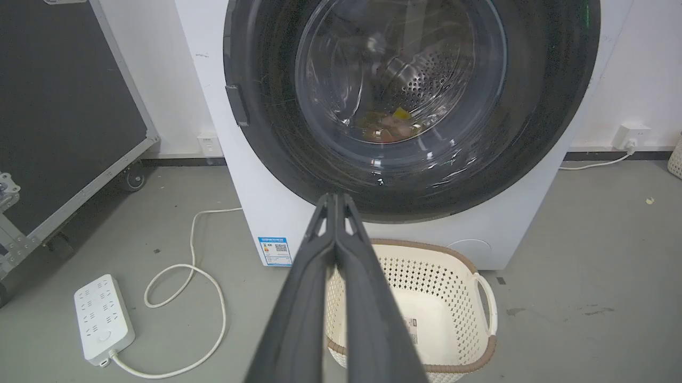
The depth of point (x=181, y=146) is 45 inches.
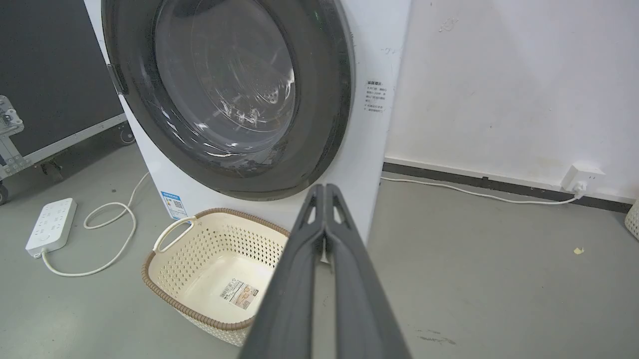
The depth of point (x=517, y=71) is 29 inches.
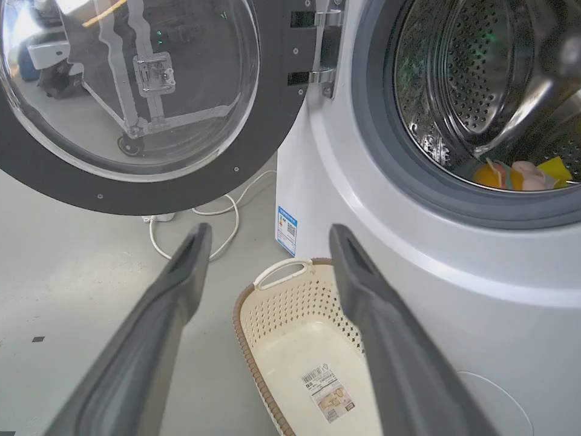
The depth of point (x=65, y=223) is 32 inches.
